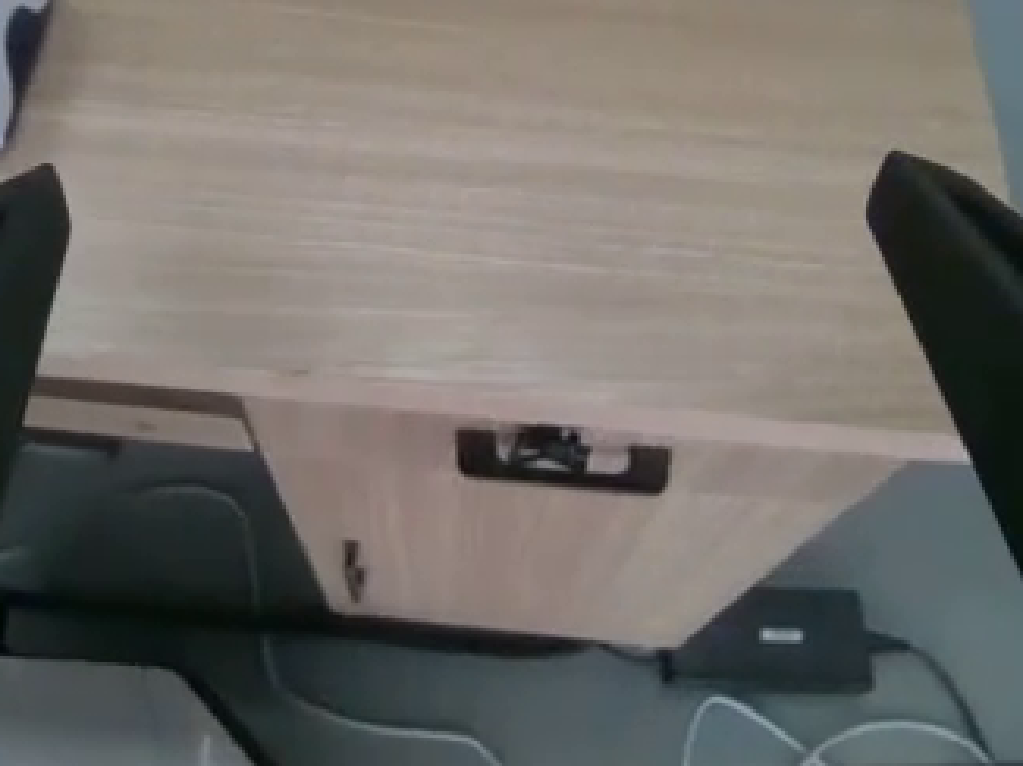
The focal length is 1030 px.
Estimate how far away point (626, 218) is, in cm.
47.6
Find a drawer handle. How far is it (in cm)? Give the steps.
Position in the image: (544, 459)
Endpoints: (455, 446), (671, 467)
Size in the image = sqrt((671 - 455)**2 + (467 - 446)**2) = 217 px
Physical size ~ 10.5 cm
Depth = focal length * physical size / size in the image = 1030 * 10.5 / 217 = 49.8 cm
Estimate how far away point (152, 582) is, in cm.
109.2
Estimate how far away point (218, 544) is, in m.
1.111
